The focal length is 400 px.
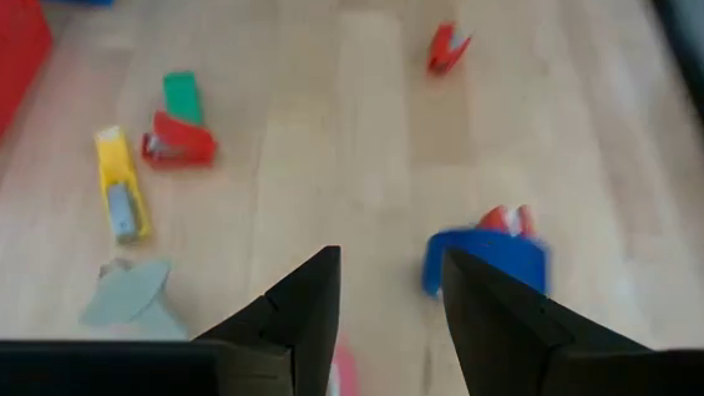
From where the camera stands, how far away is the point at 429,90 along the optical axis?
0.292 metres

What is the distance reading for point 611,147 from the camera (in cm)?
29.3

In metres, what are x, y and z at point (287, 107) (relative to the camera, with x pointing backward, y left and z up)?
(-0.271, 0.044, 0.061)

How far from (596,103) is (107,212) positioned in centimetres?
34.7

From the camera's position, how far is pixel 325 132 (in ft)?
0.875

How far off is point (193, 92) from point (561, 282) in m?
0.253

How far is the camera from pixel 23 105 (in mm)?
246

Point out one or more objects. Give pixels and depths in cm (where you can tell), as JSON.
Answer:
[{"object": "small red stapler remover", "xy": [506, 221], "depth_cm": 24.5}, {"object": "grey stapler remover", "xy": [126, 294], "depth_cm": 17.2}, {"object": "blue tape roll", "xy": [489, 260]}, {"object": "yellow stapler", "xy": [120, 202], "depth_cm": 22.0}]

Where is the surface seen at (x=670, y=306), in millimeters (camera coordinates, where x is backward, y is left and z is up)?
(-249, -199, -68)

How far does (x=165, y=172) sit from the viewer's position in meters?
0.241

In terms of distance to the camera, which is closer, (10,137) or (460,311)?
(460,311)

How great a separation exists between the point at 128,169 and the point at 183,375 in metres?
0.228

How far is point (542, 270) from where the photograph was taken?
0.187 metres

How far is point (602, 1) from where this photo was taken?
35.8cm

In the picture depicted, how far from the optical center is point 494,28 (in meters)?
0.326

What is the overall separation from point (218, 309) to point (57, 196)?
4.50 inches

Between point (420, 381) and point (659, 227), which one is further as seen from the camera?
point (659, 227)

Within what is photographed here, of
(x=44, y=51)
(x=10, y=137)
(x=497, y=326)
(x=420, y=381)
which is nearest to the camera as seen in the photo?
(x=497, y=326)
